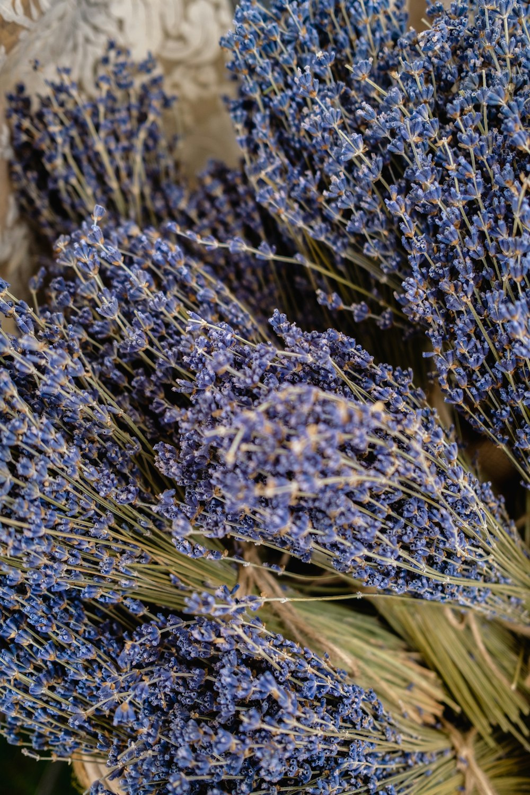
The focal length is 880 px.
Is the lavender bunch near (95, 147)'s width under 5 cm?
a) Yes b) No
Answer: b)
